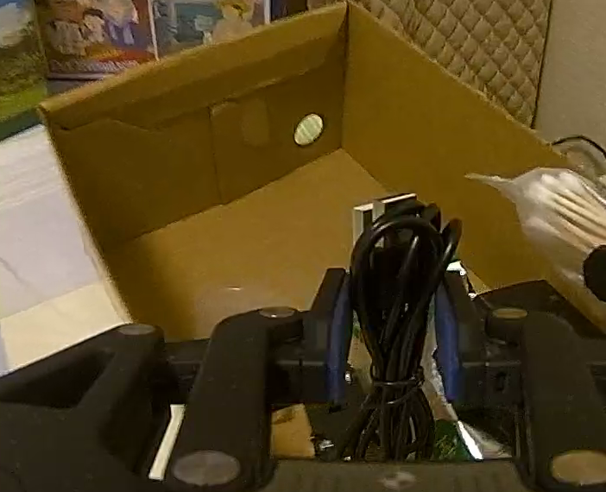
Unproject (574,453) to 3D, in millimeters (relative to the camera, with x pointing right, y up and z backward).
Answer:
(29, -24, -64)

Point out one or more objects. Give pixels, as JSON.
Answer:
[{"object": "coiled black cable", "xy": [399, 270]}]

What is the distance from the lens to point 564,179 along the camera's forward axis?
7.88 inches

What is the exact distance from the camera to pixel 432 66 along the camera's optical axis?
0.356m

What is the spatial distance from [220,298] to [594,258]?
0.863ft

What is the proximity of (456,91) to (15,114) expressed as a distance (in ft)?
1.175

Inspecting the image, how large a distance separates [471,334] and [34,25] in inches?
18.05

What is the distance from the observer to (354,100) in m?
0.451

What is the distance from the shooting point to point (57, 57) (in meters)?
0.535

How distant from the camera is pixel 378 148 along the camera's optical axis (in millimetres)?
452

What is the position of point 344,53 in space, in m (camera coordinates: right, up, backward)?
(0.027, 0.131, -0.427)

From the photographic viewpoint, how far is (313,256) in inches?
16.95

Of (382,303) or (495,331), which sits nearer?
(495,331)

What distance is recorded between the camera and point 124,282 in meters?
0.412

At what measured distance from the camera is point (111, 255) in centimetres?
42.6

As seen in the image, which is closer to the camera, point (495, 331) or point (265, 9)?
point (495, 331)

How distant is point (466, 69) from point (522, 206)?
0.653 m

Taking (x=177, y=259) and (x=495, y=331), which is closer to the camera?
(x=495, y=331)
